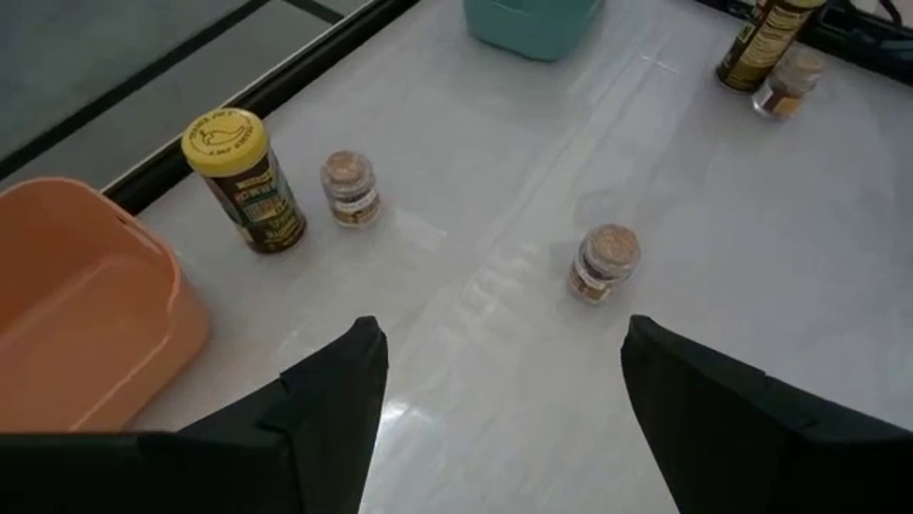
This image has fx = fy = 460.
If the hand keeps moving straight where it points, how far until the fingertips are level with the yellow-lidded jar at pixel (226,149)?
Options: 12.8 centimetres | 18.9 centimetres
18.9 centimetres
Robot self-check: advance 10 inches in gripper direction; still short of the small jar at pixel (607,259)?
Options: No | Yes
No
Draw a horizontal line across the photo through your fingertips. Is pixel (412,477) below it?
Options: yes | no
yes
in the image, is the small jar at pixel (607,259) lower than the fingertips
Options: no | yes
no
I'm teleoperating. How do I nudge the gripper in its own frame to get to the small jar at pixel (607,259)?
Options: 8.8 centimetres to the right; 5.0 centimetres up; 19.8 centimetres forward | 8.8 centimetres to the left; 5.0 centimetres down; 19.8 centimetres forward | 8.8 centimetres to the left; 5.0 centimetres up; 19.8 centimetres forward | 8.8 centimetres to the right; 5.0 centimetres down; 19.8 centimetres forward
8.8 centimetres to the right; 5.0 centimetres down; 19.8 centimetres forward
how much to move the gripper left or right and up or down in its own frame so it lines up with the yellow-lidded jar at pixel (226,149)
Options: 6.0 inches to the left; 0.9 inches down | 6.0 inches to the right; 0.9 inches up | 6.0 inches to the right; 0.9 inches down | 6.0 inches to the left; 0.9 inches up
6.0 inches to the left; 0.9 inches up
